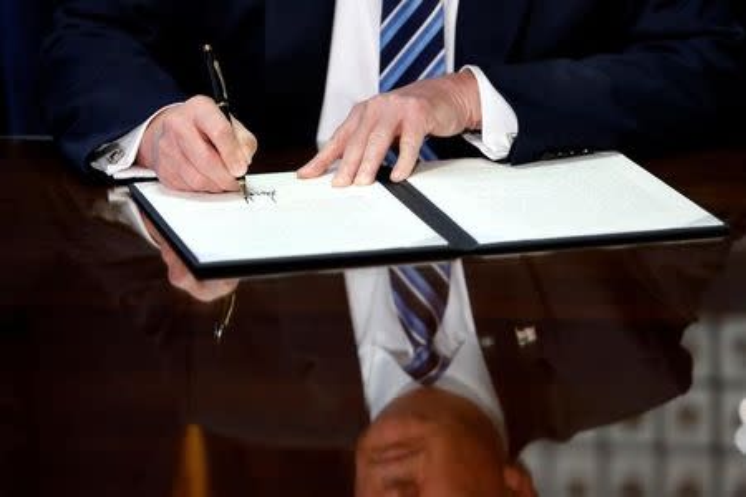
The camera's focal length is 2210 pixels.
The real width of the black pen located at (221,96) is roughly 1.1 cm.
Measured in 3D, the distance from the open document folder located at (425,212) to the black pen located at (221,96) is 22.0 cm.
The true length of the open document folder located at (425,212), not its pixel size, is 44.2 cm.
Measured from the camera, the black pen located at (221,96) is 187.4 cm away.
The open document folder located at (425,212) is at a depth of 177.8 cm.
